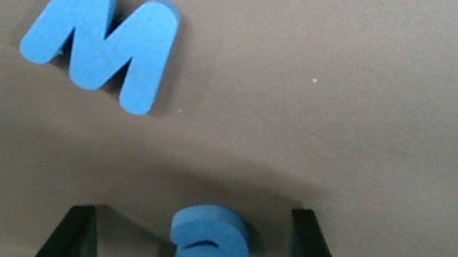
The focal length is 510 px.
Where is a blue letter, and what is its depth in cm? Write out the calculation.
Position in the image: (80, 11)
Endpoints: (48, 3), (166, 64)
Apparent span = sqrt((166 - 48)^2 + (64 - 3)^2) = 133 px
True span: about 3.4 cm
Depth = focal length * true span / apparent span = 510 * 3.4 / 133 = 13.0 cm
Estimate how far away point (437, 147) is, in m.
0.147
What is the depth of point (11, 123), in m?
0.147
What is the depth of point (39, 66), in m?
0.142
